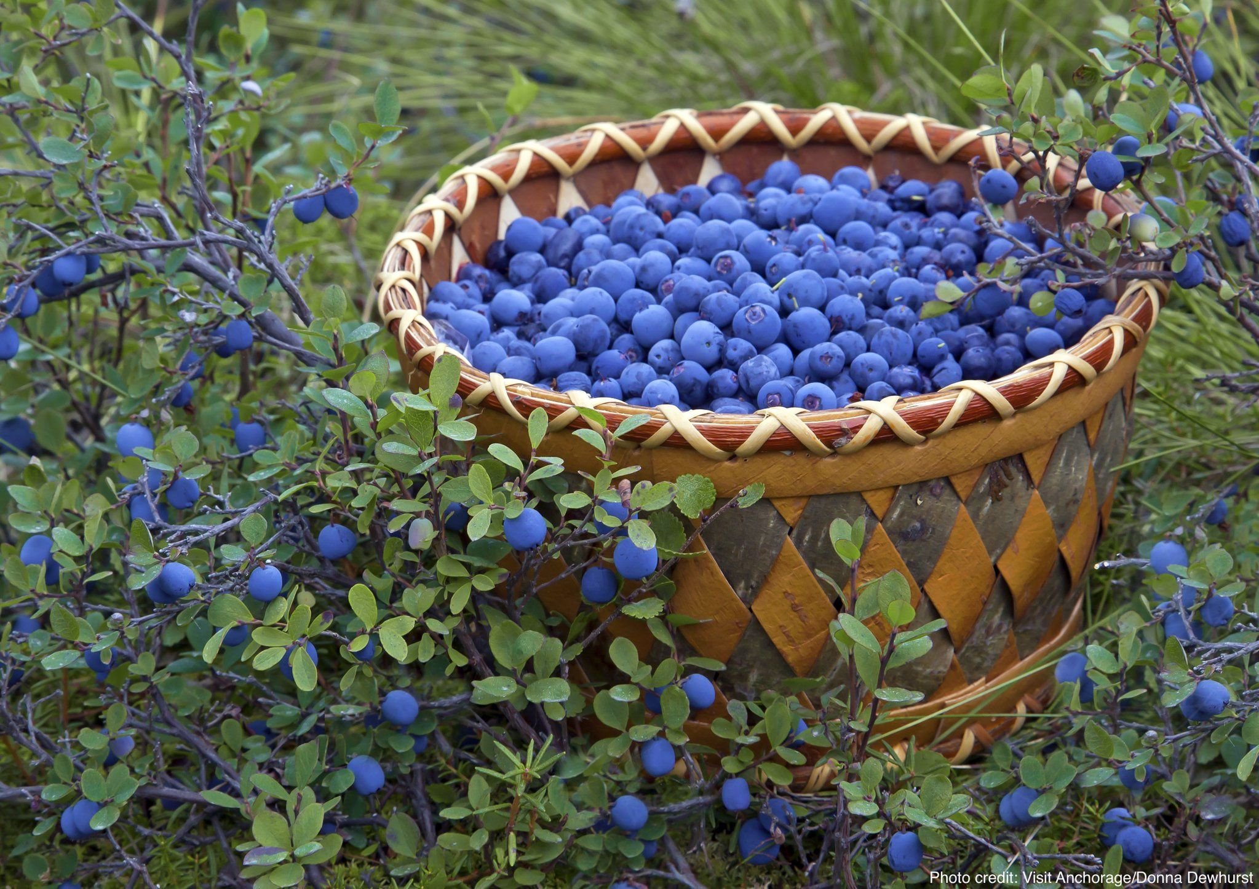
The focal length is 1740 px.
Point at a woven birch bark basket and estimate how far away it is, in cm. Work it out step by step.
Pixel: (874, 461)
Edges: (459, 171), (1076, 624)
Apparent size = sqrt((1076 - 459)^2 + (624 - 171)^2) = 765 px
True size: about 17.2 cm
Distance from the camera = focal length * true size / apparent size = 1740 * 17.2 / 765 = 39.1 cm
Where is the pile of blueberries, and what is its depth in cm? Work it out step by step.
Pixel: (763, 296)
Edges: (425, 306), (1111, 301)
Apparent size = sqrt((1111 - 425)^2 + (306 - 301)^2) = 686 px
True size: about 16.8 cm
Distance from the camera = focal length * true size / apparent size = 1740 * 16.8 / 686 = 42.6 cm
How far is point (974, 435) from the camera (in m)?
0.38
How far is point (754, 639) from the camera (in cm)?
38.9
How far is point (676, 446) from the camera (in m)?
0.37
